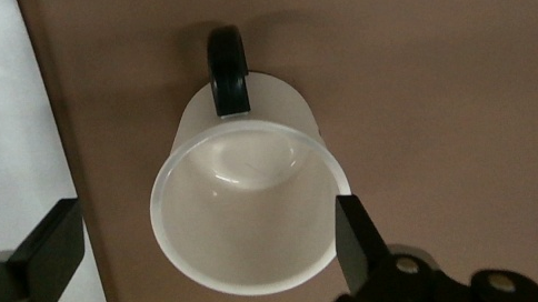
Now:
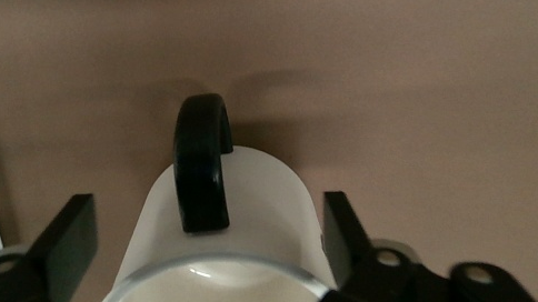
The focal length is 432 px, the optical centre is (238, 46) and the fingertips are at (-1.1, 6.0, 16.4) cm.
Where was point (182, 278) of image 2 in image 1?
[211, 182]
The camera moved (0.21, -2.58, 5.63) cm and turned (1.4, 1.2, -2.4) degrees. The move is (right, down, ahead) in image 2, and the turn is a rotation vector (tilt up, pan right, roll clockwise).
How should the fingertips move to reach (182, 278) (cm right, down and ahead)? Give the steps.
Match in image 1: (211, 182)
Lens distortion: small
With the camera's turn undone = (211, 182) rotated by (-1.4, -1.2, 2.4) degrees = (196, 192)
Shift in y = 192 - 278 = -86 px
Pixels from centre = 192 - 46 = 146 px
Depth = (focal length × move down - pixels from centre × move ahead) / shift = (432 × (-2.58) - 146 × 5.63) / (-86) = (-1114.56 - 821.98) / (-86) = -1936.54 / (-86) = 22.5 cm
Right of the camera ≈ -2.9 cm
Down from the camera ≈ 12.3 cm
From the fingertips = (right, down, depth) - fingertips = (-2.9, 12.3, 22.5) - (-1.1, 6.0, 16.4) = (-1.8, 6.3, 6.1) cm
Between the fingers? no
